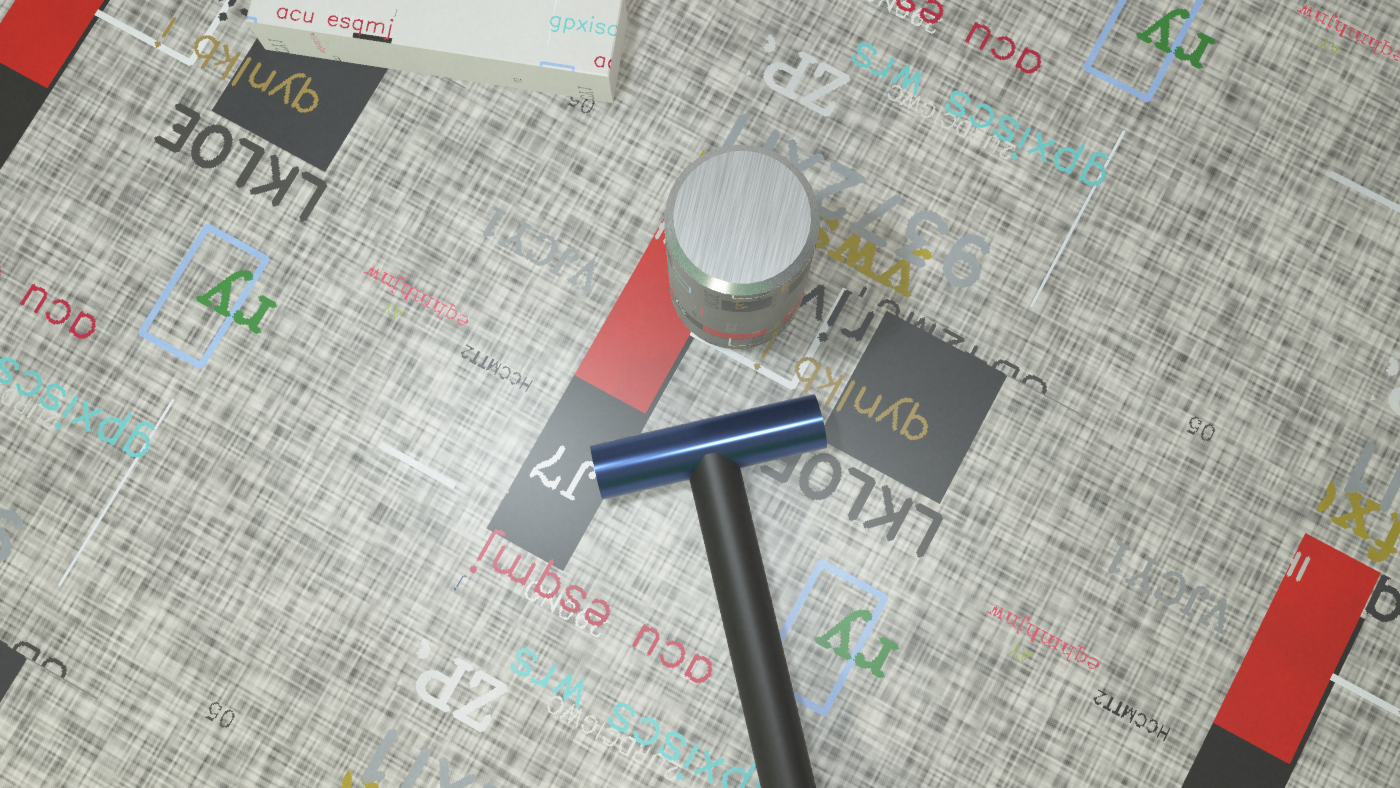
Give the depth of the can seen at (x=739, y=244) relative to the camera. 69.1 cm
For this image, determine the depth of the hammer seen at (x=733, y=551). 76.5 cm
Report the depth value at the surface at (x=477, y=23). 79.7 cm
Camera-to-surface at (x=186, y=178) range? 82.4 cm
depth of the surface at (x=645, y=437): 77.8 cm
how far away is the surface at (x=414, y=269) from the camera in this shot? 81.5 cm
